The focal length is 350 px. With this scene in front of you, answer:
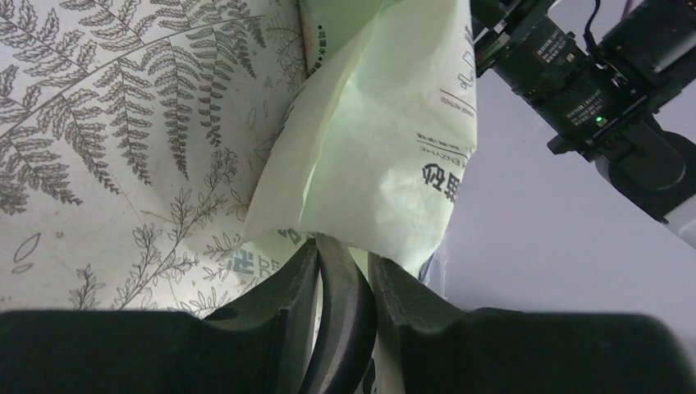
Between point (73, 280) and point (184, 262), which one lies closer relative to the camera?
point (73, 280)

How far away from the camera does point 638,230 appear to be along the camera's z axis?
1.875 ft

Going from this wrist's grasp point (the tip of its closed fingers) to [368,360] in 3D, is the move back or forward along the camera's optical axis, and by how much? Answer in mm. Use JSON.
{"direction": "back", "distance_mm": 54}

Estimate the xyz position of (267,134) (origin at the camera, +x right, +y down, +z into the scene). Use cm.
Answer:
(-4.6, -3.7, 19.7)

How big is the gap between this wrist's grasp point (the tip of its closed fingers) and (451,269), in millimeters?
650

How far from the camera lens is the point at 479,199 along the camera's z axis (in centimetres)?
65.8

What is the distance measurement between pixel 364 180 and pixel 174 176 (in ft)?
0.259

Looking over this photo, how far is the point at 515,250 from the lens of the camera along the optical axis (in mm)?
674

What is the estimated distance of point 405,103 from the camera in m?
0.146

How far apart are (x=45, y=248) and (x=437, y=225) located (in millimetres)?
134

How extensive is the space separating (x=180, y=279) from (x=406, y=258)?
9.8 cm

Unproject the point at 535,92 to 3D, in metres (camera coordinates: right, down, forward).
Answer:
(0.158, -0.092, 0.298)

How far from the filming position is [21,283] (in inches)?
4.04

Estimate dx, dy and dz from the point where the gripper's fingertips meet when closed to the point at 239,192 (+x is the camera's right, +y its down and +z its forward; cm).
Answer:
(-5.5, -2.3, 3.2)

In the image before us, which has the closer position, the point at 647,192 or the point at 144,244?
the point at 144,244

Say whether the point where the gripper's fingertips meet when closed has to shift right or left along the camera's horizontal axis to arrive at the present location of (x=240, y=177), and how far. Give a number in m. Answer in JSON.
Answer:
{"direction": "left", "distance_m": 0.054}

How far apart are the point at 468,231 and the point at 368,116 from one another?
603mm

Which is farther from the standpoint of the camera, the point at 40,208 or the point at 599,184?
the point at 599,184

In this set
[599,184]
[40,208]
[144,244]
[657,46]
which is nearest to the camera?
[40,208]

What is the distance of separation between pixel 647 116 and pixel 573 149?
5.6cm

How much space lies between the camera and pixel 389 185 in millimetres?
136

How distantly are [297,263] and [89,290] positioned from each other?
7.4 centimetres

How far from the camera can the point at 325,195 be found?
136mm

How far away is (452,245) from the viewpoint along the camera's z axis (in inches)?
28.43

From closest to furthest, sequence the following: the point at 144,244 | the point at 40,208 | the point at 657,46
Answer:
the point at 40,208 → the point at 144,244 → the point at 657,46

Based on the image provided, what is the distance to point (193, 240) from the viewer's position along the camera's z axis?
0.158 m

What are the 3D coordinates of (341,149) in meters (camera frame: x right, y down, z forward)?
(-0.003, -0.020, 0.140)
